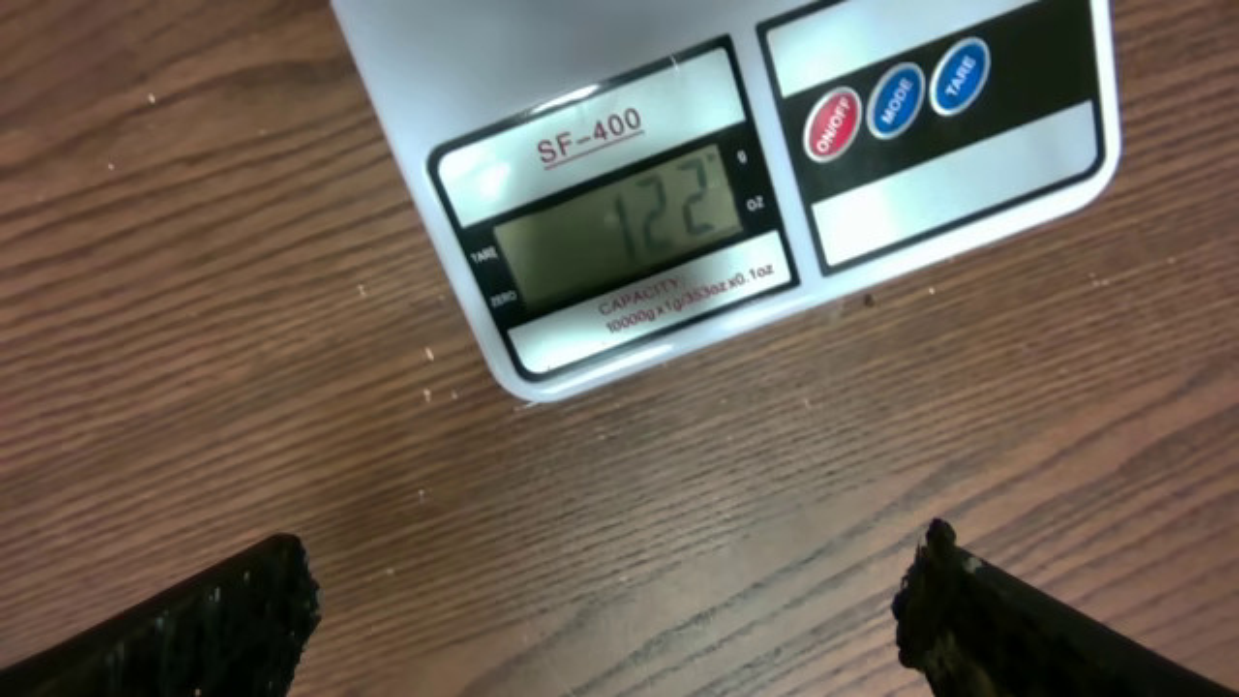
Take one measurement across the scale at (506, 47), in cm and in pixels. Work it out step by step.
True size ≈ 15.2 cm
Edges: (415, 201), (1088, 201)
Size in the image = 1088 − 415 = 673 px
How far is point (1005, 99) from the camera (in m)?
0.136
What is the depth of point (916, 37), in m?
0.131
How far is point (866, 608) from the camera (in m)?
0.177
